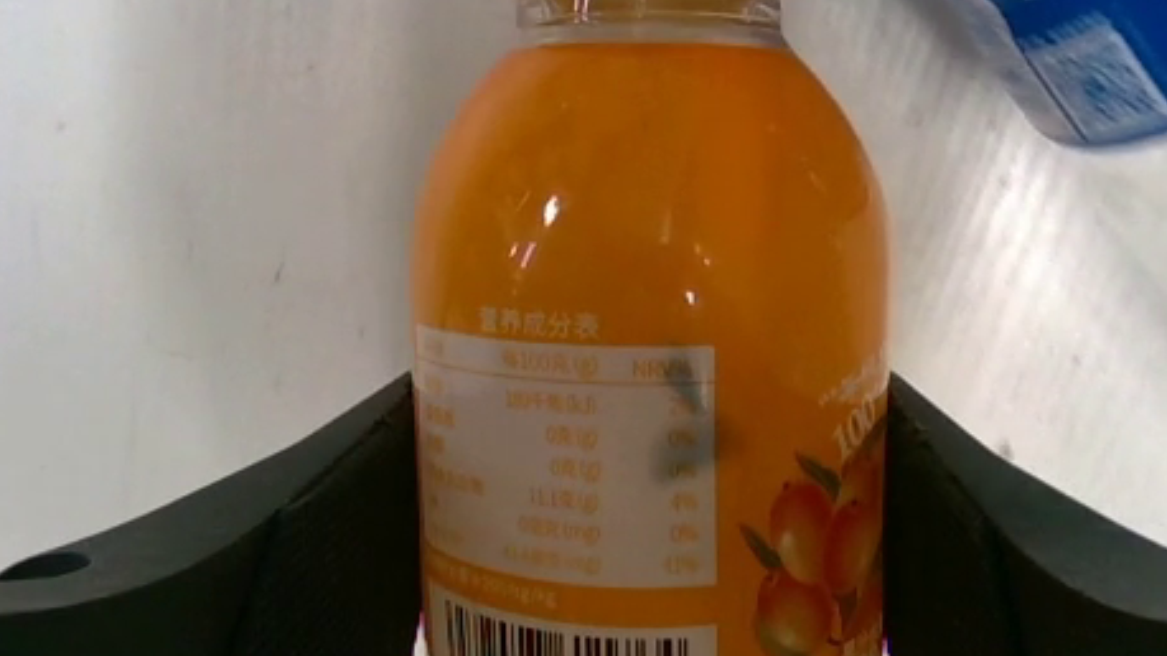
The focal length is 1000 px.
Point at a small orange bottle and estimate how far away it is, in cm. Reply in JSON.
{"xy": [652, 255], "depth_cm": 10.0}
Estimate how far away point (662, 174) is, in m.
0.102
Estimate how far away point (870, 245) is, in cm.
11.6
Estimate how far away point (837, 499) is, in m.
0.109
